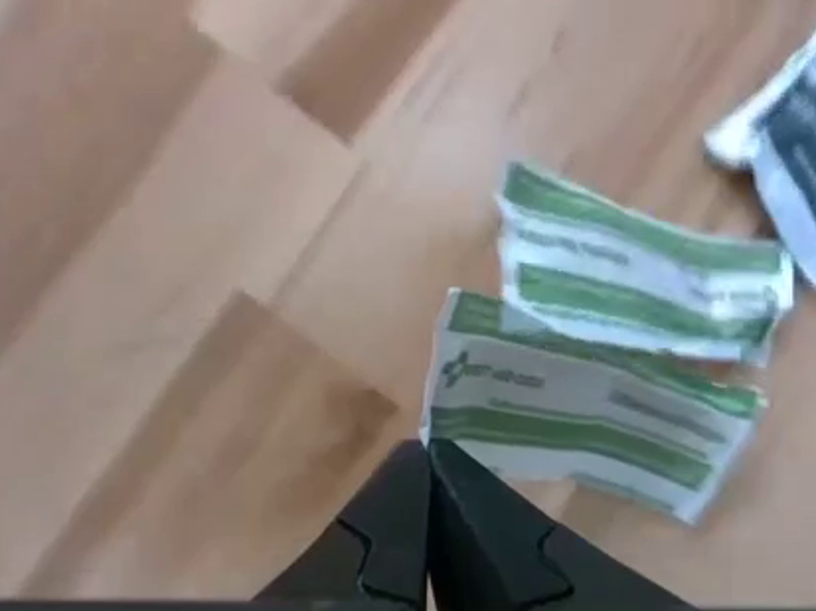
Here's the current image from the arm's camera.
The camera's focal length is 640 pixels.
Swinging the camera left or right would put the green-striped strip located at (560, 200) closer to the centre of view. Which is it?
right
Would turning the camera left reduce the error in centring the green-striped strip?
no
